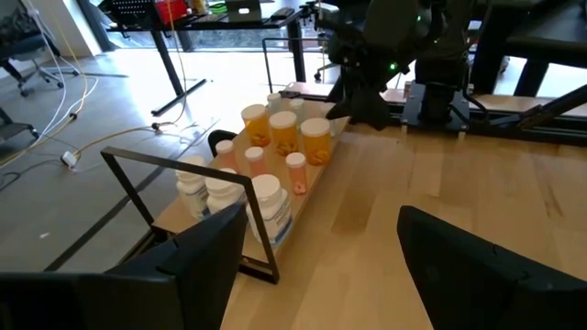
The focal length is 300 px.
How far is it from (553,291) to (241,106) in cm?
270.4

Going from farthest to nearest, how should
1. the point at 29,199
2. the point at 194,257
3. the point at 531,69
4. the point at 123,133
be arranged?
the point at 123,133
the point at 29,199
the point at 531,69
the point at 194,257

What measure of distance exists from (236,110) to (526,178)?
237.3 cm

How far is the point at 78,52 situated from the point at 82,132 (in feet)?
7.34

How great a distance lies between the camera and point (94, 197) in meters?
1.92

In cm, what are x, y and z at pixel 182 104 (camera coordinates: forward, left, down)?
(282.7, 108.9, -60.4)

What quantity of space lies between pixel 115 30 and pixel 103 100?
1169 millimetres

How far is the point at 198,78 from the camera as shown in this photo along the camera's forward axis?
129.08 inches

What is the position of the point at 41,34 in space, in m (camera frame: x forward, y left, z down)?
(3.426, 2.964, -1.560)

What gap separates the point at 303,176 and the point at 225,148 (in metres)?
0.13

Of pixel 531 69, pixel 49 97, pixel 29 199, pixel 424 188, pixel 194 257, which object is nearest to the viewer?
pixel 194 257

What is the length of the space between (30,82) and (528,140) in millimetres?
5242

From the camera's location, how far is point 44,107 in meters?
3.18

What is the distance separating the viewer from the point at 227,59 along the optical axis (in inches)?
143.99

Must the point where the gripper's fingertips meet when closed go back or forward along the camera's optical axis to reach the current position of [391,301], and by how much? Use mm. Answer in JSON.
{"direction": "forward", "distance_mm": 240}

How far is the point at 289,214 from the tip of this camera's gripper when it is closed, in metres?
0.27

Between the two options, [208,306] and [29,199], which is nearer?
[208,306]

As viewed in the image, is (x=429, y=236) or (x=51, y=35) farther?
(x=51, y=35)

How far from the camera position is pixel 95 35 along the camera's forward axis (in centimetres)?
411.7

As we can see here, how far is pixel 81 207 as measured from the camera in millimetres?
1850

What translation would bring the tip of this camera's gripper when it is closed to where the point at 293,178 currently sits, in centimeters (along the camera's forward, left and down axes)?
(31.4, 1.4, -0.5)

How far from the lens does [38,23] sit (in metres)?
3.39

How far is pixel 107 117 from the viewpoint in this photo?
279.9 centimetres

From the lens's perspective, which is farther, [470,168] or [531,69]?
[531,69]

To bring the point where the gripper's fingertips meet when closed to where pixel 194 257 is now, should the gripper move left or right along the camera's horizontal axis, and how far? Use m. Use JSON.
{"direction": "left", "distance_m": 0.033}

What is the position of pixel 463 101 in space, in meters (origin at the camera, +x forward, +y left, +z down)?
(0.605, -0.344, -0.137)

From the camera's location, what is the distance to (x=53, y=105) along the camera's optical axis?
3196mm
